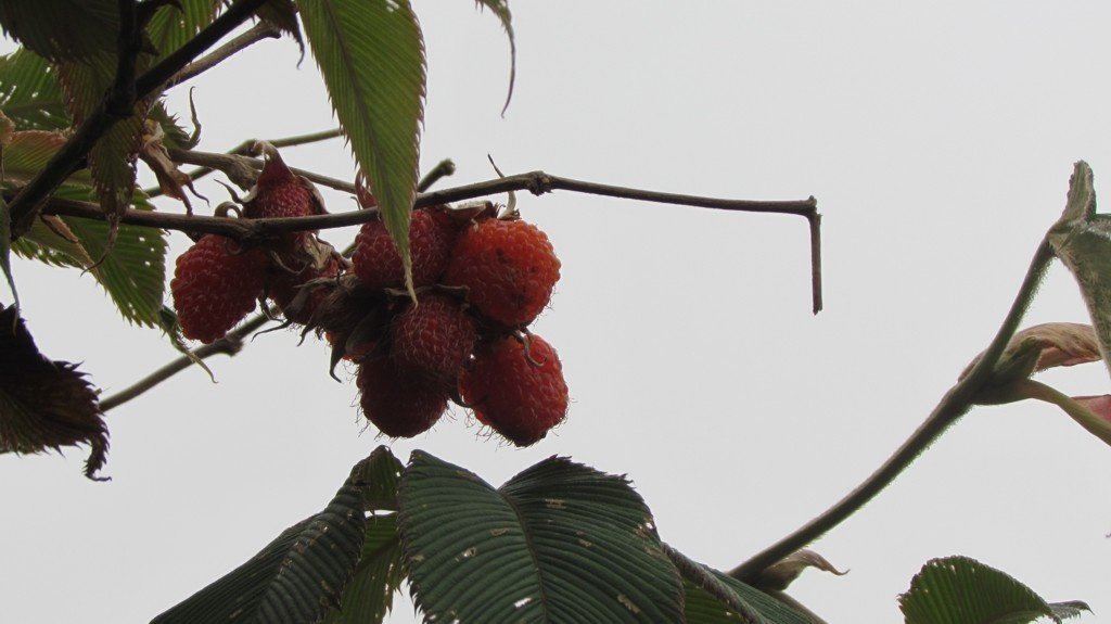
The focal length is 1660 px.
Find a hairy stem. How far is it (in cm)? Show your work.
Position in the image: (916, 440)
Edge pixels: (752, 580), (1052, 250)
Span in the image = √((1052 - 752)² + (580 - 250)²) = 446 px
Physical span ≈ 8.3 cm
Distance from the camera = focal length · physical span / span in the image = 1660 · 8.3 / 446 = 30.9 cm
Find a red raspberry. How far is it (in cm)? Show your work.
Position in the image: (505, 270)
Edge pixels: (461, 234), (547, 303)
Span in the image = √((547 - 461)² + (303 - 234)²) = 110 px
Physical span ≈ 1.8 cm
Distance from the camera = focal length · physical span / span in the image = 1660 · 1.8 / 110 = 27.2 cm
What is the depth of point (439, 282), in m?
0.27
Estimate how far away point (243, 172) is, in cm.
28.0
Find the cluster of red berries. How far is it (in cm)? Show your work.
Position in the image: (383, 319)
Edge pixels: (193, 245), (557, 355)
Span in the image = √((557 - 193)² + (355 - 245)²) = 380 px
Physical span ≈ 6.2 cm
Distance from the camera = focal length · physical span / span in the image = 1660 · 6.2 / 380 = 27.1 cm
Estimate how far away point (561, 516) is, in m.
0.25
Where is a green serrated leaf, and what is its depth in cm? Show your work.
Position in the image: (534, 546)
Edge pixels: (398, 524), (676, 571)
Span in the image = √((676 - 398)² + (571 - 524)²) = 282 px
Physical span ≈ 4.0 cm
Distance from the camera = focal length · physical span / span in the image = 1660 · 4.0 / 282 = 23.5 cm
